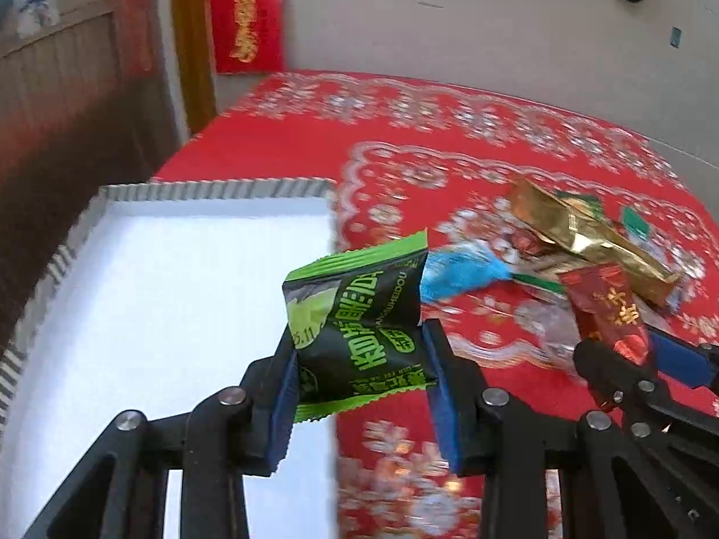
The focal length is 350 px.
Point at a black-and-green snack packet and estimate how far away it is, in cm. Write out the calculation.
Pixel: (351, 304)
Edge pixels: (291, 333), (419, 320)
Apparent size = √((419 − 291)² + (333 − 320)²) = 129 px
Real size ≈ 4.0 cm
Distance = focal length × real size ÷ apparent size = 350 × 4.0 ÷ 129 = 10.9 cm
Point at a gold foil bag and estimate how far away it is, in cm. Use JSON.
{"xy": [552, 218], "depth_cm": 25.6}
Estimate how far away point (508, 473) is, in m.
0.053
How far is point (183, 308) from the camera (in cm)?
22.4
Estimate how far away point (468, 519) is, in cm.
13.7
